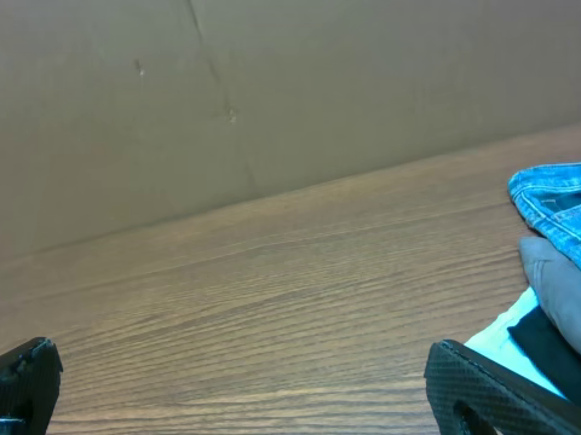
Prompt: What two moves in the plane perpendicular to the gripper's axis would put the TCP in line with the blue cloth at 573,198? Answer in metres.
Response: The in-plane displacement from the gripper axis to the blue cloth at 573,198 amounts to 0.318 metres to the right and 0.070 metres down.

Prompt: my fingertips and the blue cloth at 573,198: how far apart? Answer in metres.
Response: The fingertips are 0.429 metres from the blue cloth at 573,198.

